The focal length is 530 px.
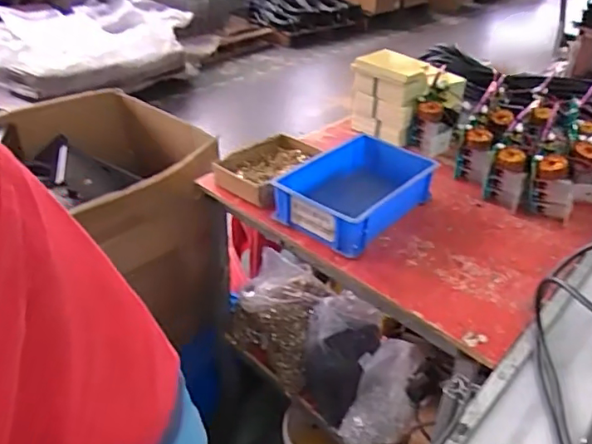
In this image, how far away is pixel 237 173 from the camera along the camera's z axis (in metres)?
1.132

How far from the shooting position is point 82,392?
232 mm

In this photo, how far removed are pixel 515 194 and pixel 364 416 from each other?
554mm

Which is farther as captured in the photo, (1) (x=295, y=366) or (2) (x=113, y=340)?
(1) (x=295, y=366)

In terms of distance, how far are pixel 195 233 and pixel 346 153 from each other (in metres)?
0.438

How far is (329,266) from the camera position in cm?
94.0

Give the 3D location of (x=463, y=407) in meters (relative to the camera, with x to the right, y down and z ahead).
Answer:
(0.216, 0.237, 0.680)

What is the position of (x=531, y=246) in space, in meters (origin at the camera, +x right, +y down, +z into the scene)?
(0.442, 0.046, 0.965)

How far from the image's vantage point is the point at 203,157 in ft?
4.054

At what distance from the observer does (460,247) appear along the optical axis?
0.984 m

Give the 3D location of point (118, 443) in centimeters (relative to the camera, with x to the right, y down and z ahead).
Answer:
(-7.8, 9.8, 25.3)

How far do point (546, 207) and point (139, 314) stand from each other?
979 mm

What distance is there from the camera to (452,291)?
86.2cm

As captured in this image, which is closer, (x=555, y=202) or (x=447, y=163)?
(x=555, y=202)

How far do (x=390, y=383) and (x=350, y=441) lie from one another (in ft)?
0.522

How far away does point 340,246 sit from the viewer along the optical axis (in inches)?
37.63

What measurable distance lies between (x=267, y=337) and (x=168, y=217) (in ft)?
1.219

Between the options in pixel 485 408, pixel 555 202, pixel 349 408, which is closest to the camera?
pixel 485 408

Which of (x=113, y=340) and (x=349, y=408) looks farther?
(x=349, y=408)

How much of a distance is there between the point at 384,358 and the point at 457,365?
0.900 ft

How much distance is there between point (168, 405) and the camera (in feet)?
0.921

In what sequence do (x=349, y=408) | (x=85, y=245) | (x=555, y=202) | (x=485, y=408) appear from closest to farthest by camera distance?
(x=85, y=245) → (x=485, y=408) → (x=555, y=202) → (x=349, y=408)

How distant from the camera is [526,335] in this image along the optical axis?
78.2 cm
